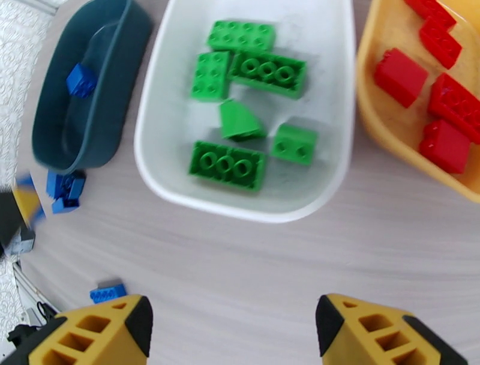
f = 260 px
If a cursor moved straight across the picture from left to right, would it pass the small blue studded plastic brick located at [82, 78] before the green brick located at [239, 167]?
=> yes
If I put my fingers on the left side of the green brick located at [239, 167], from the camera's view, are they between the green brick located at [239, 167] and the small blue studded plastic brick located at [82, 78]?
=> yes
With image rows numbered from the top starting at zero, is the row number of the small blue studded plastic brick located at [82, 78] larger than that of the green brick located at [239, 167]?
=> no
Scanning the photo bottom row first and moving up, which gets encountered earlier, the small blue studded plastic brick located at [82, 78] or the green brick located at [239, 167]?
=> the green brick
